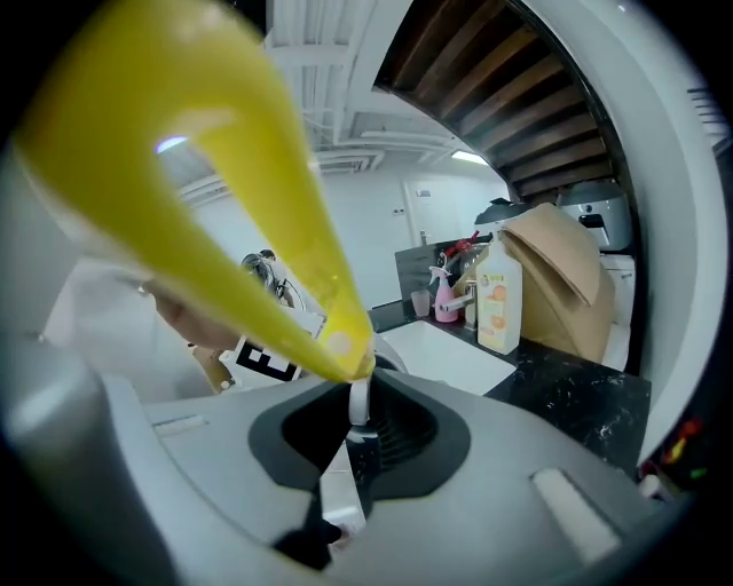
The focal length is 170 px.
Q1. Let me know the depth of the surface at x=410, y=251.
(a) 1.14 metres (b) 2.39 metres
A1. a

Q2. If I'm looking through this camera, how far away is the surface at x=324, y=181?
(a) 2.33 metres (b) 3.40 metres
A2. a

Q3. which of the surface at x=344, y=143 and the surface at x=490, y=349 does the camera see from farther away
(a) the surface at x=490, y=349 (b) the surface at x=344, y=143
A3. b

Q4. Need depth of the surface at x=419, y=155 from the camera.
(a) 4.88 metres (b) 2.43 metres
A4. b

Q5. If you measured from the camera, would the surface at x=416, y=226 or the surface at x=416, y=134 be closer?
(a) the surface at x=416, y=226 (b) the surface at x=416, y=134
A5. b

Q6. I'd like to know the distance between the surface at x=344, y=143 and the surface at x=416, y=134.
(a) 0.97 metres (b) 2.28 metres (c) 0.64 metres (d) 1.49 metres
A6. a

